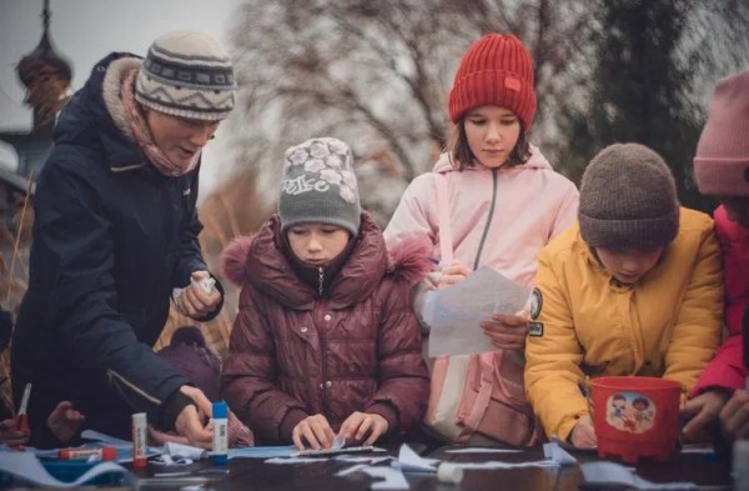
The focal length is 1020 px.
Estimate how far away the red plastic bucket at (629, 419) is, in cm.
241.2
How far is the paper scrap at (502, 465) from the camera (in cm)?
246.9
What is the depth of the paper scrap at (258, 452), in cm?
280.3
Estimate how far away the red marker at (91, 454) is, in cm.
267.4
